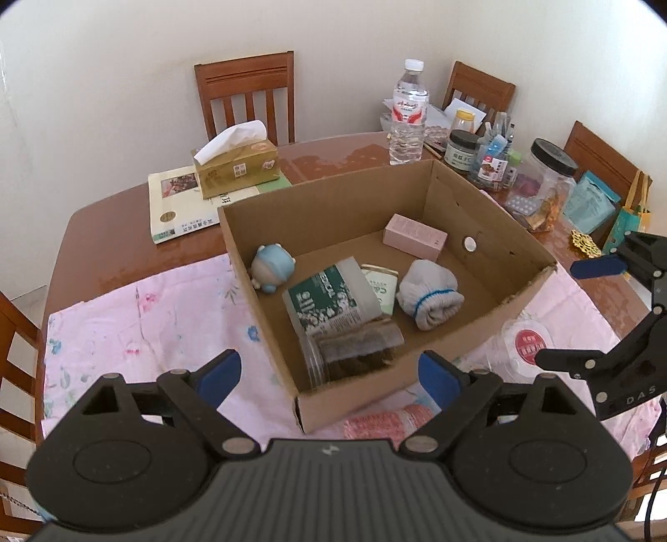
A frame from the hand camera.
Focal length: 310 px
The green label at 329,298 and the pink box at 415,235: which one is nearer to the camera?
The closer one is the green label.
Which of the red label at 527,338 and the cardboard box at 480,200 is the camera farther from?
The cardboard box is more distant.
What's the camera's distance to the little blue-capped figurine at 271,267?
33.0 centimeters from the camera.
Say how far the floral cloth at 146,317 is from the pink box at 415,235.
I'd say 34.8 centimeters.
